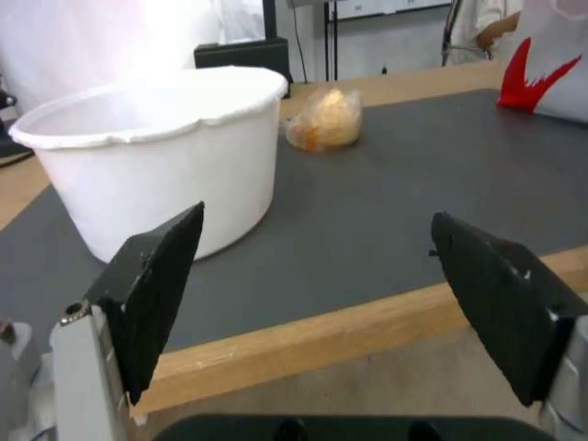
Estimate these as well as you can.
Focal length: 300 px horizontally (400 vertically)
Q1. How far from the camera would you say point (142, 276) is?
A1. 0.086 metres.

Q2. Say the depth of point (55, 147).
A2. 0.185 metres.

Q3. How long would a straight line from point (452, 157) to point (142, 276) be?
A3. 0.374 metres.

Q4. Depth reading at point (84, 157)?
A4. 0.190 metres.

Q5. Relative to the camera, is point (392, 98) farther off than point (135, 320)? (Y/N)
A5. Y.

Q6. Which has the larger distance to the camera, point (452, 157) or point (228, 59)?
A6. Point (228, 59).

